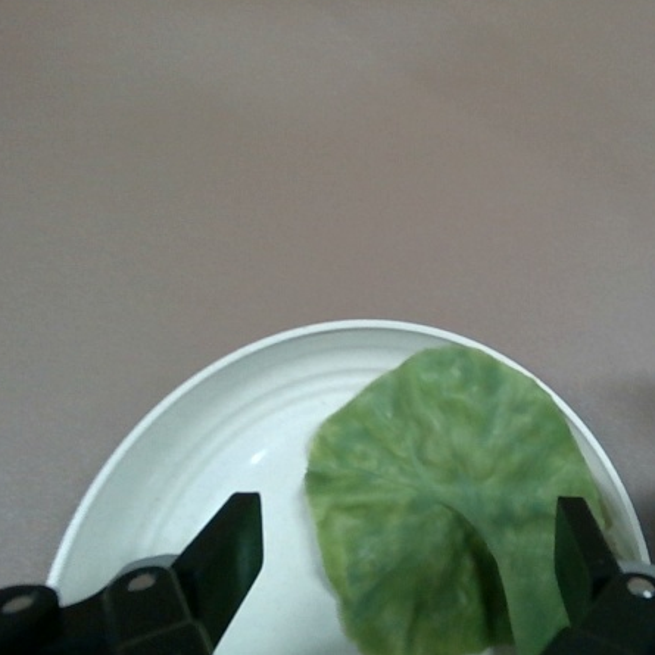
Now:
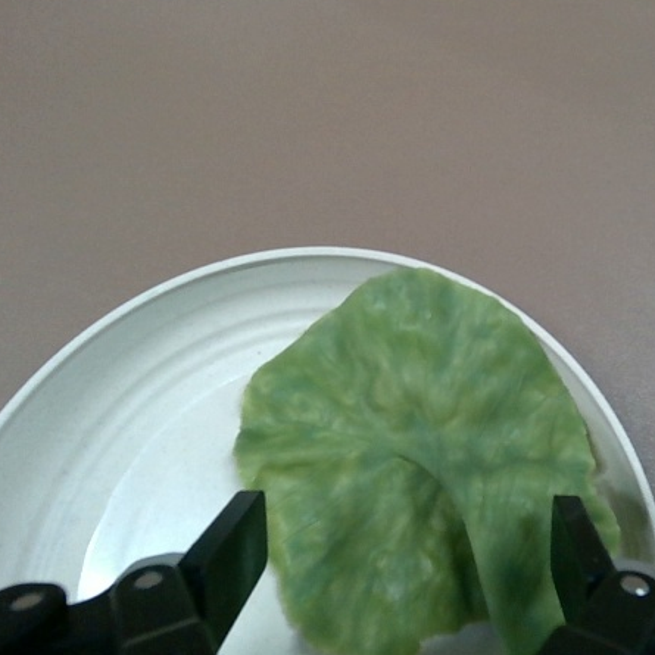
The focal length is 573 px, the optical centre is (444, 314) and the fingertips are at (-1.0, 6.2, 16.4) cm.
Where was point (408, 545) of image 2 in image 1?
[448, 580]
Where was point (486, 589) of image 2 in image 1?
[514, 622]
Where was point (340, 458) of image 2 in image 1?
[394, 503]
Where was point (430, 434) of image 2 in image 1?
[470, 489]
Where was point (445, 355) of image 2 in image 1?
[488, 423]
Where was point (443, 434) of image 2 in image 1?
[481, 490]
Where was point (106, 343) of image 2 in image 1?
[201, 392]
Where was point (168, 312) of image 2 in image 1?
[252, 367]
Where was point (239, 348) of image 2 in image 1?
[307, 397]
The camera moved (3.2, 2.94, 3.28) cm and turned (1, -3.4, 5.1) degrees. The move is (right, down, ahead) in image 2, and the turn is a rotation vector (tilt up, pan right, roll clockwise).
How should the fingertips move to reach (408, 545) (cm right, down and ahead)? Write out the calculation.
Same point in image 1: (448, 580)
Lens distortion: small
Without the rotation = (448, 580) rotated by (-1, 3.4, -5.1) degrees = (507, 590)
Shift in x = 507 − 408 = 99 px
Pixels from centre = 507 − 444 = 63 px
Depth = (focal length × move right − pixels from centre × move ahead) / shift = (573 × 3.2 − 63 × 3.28) / 99 = (1833.6 − 206.64) / 99 = 1626.96 / 99 = 16.4 cm
Right of the camera = (x − centre x) × depth / focal length = (408 − 444) × 16.4 / 573 = -1.0 cm
Down from the camera = (y − centre y) × depth / focal length = (545 − 314) × 16.4 / 573 = 6.6 cm
From the fingertips = (right, down, depth) − fingertips = (-1.0, 6.6, 16.4) − (-1.0, 6.2, 16.4) = (0.0, 0.4, 0.0) cm
Would the fingertips close on that exact spot? yes
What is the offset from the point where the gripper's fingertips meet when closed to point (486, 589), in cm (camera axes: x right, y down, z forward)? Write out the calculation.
Same point in image 1: (514, 622)
Lens distortion: small
Without the rotation = (514, 622) rotated by (-1, 3.4, -5.1) degrees = (578, 629)
Shift in x = 578 − 486 = 92 px
Pixels from centre = 578 − 444 = 134 px
Depth = (focal length × move right − pixels from centre × move ahead) / shift = (573 × 3.2 − 134 × 3.28) / 92 = (1833.6 − 439.52) / 92 = 1394.08 / 92 = 15.2 cm
Right of the camera = (x − centre x) × depth / focal length = (486 − 444) × 15.2 / 573 = 1.1 cm
Down from the camera = (y − centre y) × depth / focal length = (589 − 314) × 15.2 / 573 = 7.3 cm
From the fingertips = (right, down, depth) − fingertips = (1.1, 7.3, 15.2) − (-1.0, 6.2, 16.4) = (2.1, 1.1, -1.2) cm
Would the fingertips close on that exact spot? maybe
